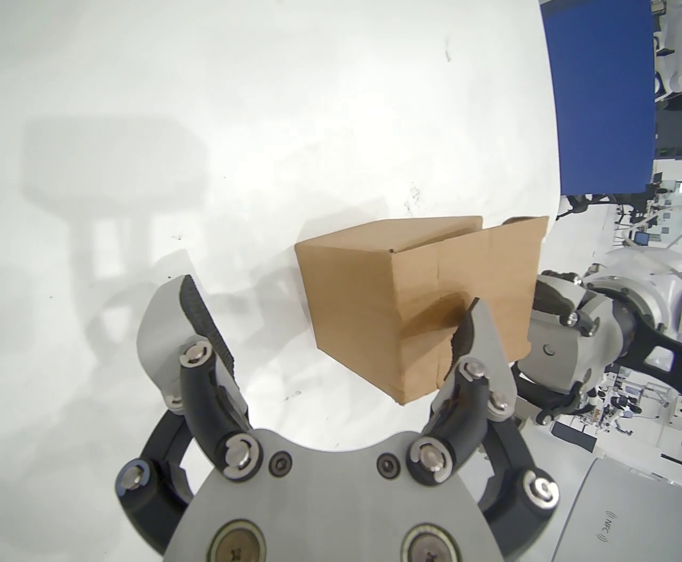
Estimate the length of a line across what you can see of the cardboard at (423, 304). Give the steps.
True size ≈ 13.5 cm
Endpoints: (314, 330), (535, 279)
Size in the image = √((535 - 314)² + (330 - 279)²) = 227 px
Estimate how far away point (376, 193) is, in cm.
19.7
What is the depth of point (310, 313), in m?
0.179
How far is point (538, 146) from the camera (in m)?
0.371
